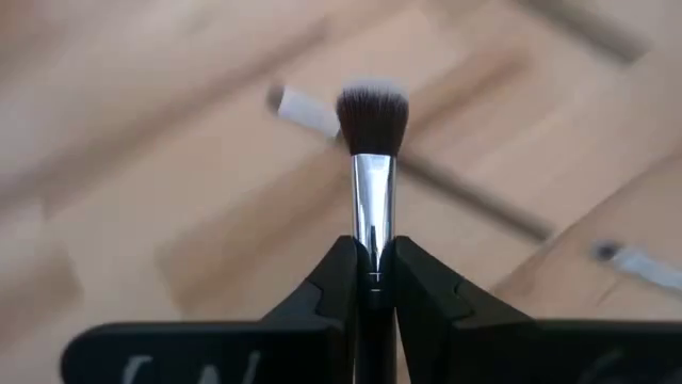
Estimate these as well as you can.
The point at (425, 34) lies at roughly 0.181 metres from the camera.
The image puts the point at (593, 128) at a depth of 0.174 metres.
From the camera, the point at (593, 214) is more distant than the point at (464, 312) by 0.103 metres.
